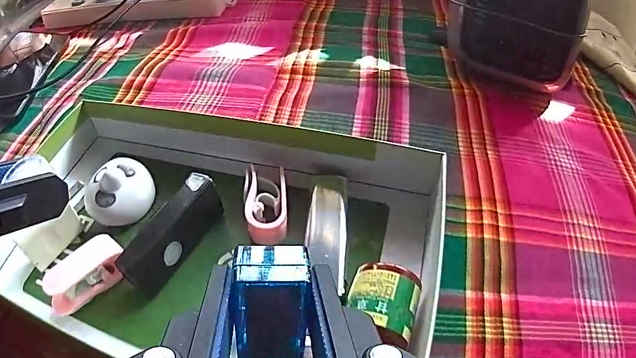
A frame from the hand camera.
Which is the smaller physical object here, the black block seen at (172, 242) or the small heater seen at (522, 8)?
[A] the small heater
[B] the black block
B
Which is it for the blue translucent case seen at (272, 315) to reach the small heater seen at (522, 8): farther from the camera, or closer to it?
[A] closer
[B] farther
B
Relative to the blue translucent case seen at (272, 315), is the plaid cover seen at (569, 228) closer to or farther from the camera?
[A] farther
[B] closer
A
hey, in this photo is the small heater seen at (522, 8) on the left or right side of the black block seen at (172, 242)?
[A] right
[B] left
A
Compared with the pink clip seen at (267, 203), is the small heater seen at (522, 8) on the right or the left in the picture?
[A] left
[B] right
B
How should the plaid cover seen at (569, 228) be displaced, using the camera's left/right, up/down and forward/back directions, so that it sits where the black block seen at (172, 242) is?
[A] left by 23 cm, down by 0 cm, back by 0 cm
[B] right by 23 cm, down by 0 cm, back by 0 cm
A
